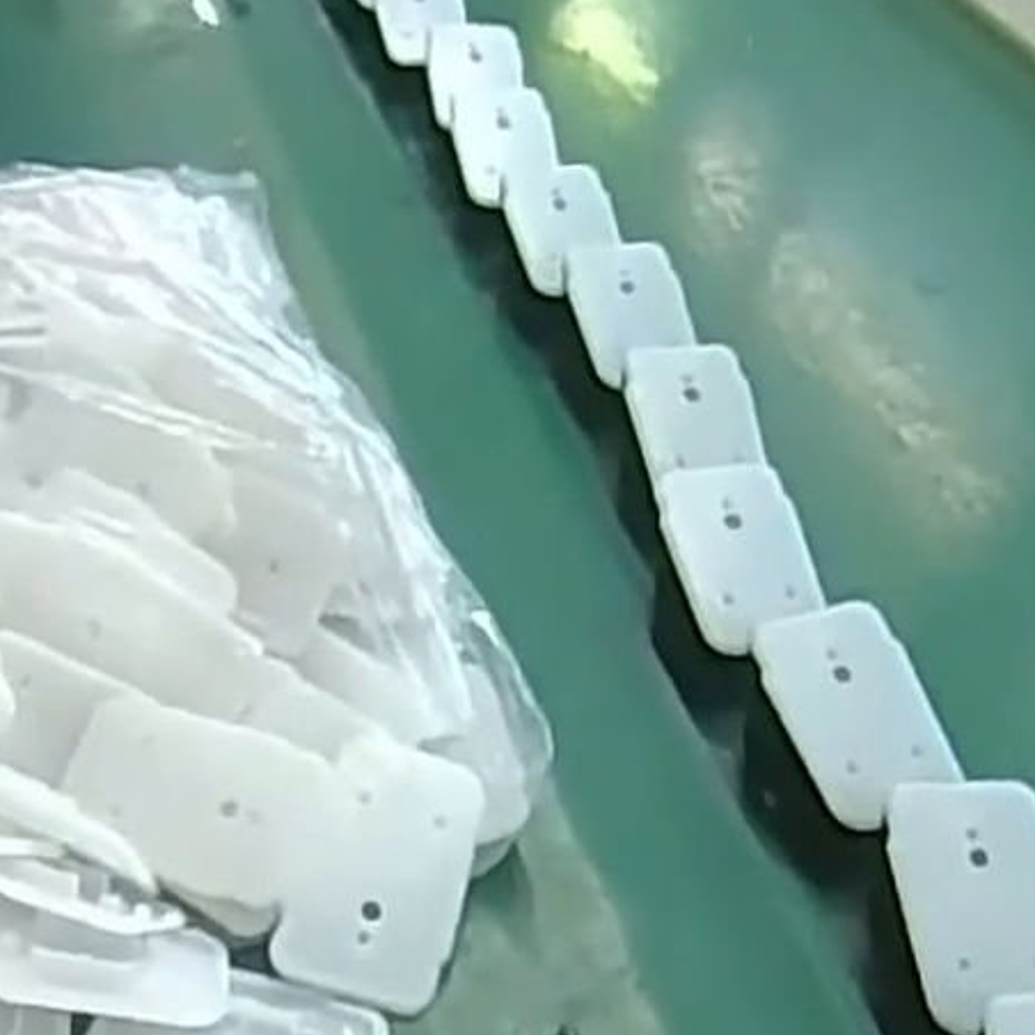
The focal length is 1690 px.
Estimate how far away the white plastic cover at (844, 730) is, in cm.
49.7
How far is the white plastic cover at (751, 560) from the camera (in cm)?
55.1
